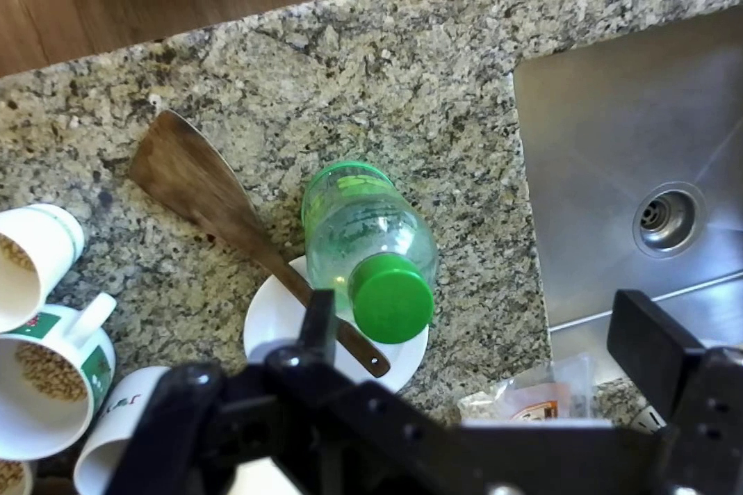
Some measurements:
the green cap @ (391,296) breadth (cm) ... 4.0
